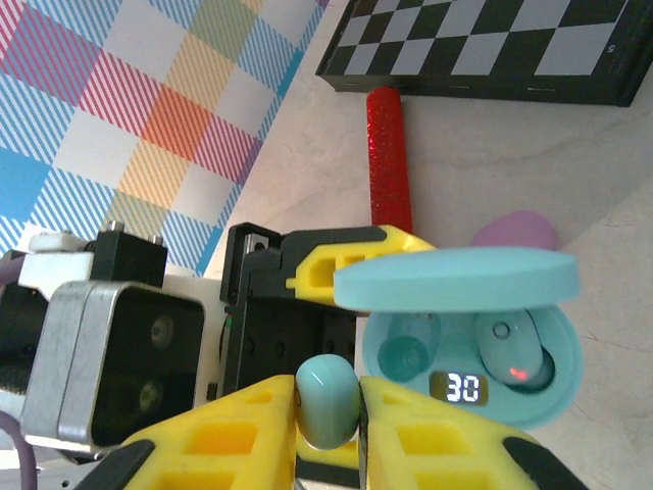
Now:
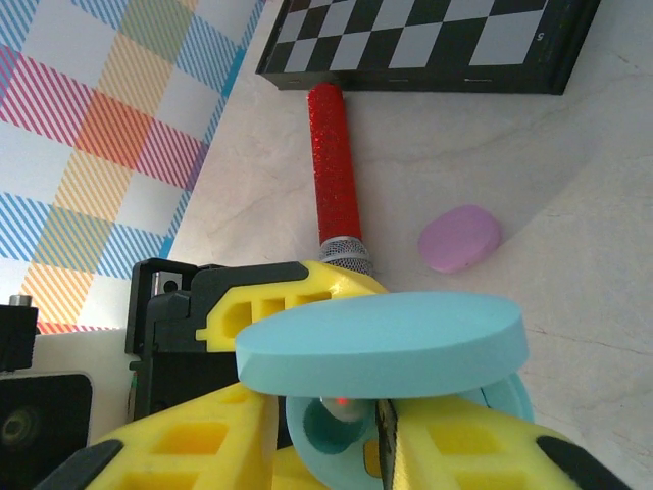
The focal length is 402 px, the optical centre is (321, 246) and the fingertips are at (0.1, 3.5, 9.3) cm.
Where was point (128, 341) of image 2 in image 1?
[222, 290]
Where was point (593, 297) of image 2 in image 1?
[651, 308]
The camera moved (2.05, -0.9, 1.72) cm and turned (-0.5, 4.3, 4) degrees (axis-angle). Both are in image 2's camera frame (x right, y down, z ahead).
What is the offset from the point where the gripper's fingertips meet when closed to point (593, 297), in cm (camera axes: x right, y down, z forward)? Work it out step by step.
Same point in image 1: (651, 308)
Lens distortion: small
With the camera's turn undone = (651, 308) rotated by (0.5, -4.3, -4) degrees = (606, 280)
Shift in y = 280 − 297 = -17 px
Pixels from centre = 280 − 246 = 34 px
Depth = (focal length × move down − pixels from centre × move ahead) ÷ shift = (402 × (-0.9) − 34 × 1.72) ÷ (-17) = (-361.8 − 58.48) ÷ (-17) = -420.28 ÷ (-17) = 24.7 cm
Right of the camera ≈ 16.9 cm
Down from the camera ≈ 3.2 cm
From the fingertips = (right, down, depth) − fingertips = (16.9, 3.2, 24.7) − (0.1, 3.5, 9.3) = (16.8, -0.3, 15.4) cm
Between the fingers? no
